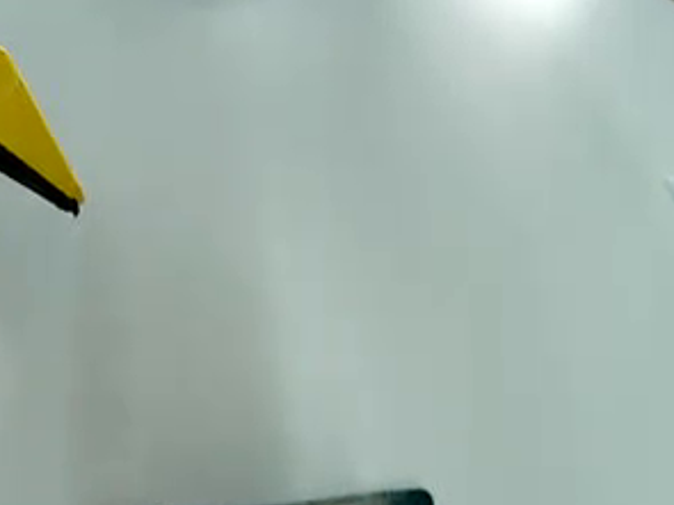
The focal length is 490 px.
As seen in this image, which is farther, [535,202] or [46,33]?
[46,33]

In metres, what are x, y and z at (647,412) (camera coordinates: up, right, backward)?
(-0.070, 0.176, -0.220)

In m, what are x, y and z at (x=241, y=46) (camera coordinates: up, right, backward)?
(0.145, -0.056, -0.310)

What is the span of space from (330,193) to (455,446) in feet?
0.449

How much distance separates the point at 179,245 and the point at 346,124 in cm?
12.1

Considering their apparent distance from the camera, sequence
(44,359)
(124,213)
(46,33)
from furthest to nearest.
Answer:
(46,33), (124,213), (44,359)

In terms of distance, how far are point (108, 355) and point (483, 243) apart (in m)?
0.193

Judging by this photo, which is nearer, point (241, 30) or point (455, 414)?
point (455, 414)

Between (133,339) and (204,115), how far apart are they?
0.464ft

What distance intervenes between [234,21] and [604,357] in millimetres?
318

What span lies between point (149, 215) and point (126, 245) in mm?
20

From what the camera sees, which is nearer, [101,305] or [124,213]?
[101,305]

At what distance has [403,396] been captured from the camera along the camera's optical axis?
7.98 inches

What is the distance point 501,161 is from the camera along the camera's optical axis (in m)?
0.284

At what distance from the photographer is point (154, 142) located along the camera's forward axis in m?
0.258

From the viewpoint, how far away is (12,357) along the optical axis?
186mm

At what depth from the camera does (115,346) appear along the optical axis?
0.196 m

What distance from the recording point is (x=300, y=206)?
0.803ft

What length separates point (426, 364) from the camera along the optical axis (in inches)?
8.33

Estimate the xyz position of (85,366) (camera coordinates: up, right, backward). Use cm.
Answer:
(-4.7, -11.0, -18.9)

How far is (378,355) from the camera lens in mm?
210

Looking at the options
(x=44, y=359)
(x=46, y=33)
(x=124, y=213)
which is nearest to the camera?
(x=44, y=359)

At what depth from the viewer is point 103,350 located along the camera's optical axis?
19.4 cm
